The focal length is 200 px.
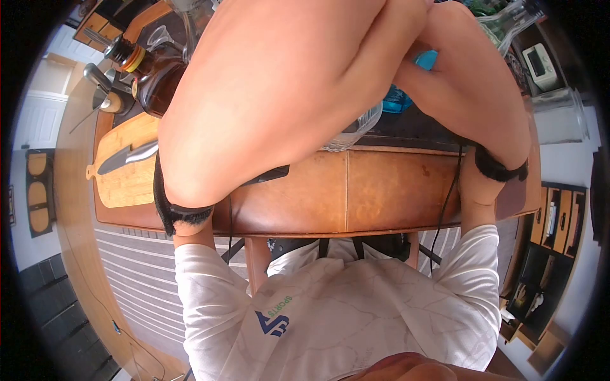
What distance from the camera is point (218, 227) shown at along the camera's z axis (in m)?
0.285

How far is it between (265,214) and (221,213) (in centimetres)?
7.3

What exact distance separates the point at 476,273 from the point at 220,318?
335 mm

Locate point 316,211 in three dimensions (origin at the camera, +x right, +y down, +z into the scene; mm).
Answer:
(10, 22, 282)

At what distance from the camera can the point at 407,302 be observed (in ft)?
0.839

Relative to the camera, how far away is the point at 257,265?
569 millimetres

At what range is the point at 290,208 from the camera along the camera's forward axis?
282 mm

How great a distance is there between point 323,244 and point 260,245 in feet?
0.681

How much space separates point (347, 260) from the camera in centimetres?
46.3

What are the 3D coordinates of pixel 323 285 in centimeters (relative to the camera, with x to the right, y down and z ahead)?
(3.0, 17.9, 36.5)

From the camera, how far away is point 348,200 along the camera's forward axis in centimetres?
27.9

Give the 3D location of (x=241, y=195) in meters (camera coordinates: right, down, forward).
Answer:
(-0.102, -0.002, 0.282)

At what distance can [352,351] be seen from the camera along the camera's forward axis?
179mm

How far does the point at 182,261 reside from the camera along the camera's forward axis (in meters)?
0.196

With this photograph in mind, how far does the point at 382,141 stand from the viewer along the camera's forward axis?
0.270 metres

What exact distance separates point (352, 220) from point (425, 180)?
0.136 metres

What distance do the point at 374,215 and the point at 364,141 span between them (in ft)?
0.361

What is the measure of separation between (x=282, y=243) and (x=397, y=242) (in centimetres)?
34.7
